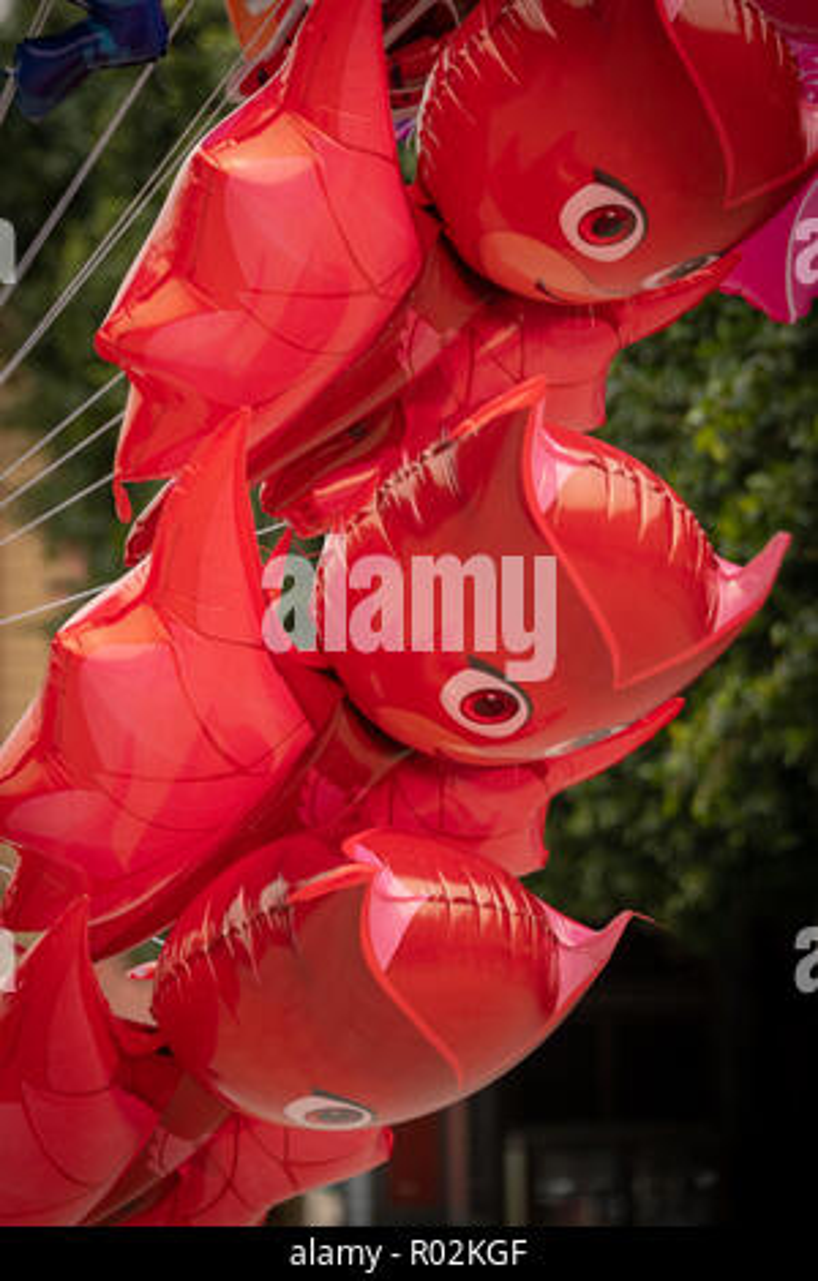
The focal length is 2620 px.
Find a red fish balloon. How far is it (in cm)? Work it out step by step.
Pixel: (366, 979)
Endpoints: (154, 1007), (612, 947)
Span in the image = √((612 − 154)² + (1007 − 947)²) = 462 px
Actual span ≈ 36.0 cm
Depth = focal length × actual span / span in the image = 2620 × 36.0 / 462 = 204.2 cm
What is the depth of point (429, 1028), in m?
2.007
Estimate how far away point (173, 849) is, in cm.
216.6
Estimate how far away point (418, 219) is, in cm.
220.1
